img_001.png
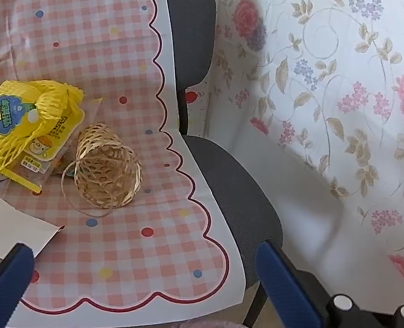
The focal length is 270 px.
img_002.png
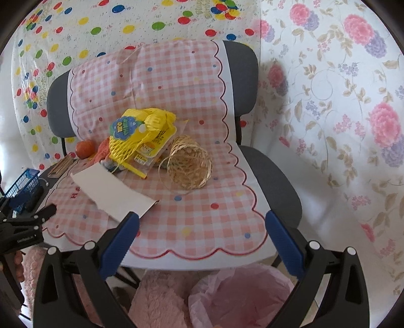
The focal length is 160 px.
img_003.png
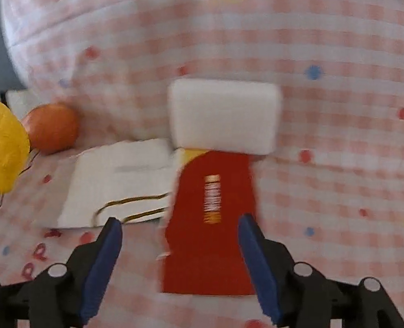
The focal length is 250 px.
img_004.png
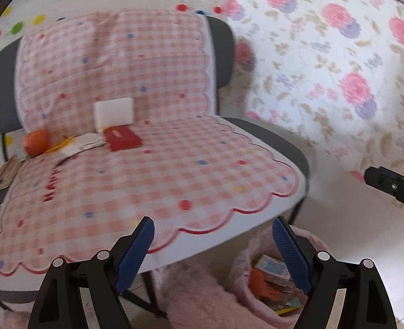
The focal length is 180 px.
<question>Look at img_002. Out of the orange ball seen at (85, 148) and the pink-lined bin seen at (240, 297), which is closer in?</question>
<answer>pink-lined bin</answer>
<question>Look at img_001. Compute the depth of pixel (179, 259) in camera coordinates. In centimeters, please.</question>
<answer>30.1</answer>
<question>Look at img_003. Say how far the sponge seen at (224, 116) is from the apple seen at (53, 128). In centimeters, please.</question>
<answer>21.8</answer>
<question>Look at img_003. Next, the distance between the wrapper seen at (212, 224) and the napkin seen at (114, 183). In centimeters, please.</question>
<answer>11.0</answer>
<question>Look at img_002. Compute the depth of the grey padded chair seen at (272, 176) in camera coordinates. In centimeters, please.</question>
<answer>33.7</answer>
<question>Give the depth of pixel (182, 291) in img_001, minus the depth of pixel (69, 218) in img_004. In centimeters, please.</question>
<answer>10.6</answer>
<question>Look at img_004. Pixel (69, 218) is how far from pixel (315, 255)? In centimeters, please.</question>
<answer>24.4</answer>
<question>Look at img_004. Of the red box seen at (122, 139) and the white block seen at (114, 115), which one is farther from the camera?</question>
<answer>white block</answer>
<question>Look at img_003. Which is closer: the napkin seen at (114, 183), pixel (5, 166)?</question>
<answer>pixel (5, 166)</answer>
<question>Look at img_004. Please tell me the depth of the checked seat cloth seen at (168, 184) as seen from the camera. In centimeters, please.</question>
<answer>24.6</answer>
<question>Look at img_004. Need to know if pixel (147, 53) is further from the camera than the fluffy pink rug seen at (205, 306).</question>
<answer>Yes</answer>
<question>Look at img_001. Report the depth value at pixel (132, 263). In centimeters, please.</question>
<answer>28.6</answer>
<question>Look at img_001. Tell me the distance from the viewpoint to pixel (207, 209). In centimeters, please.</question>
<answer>37.0</answer>
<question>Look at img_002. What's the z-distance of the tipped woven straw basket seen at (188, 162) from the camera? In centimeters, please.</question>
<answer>37.9</answer>
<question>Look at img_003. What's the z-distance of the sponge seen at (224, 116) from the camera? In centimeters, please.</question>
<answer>23.3</answer>
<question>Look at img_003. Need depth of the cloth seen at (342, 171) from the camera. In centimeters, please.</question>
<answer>24.3</answer>
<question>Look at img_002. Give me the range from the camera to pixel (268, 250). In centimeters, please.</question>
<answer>21.9</answer>
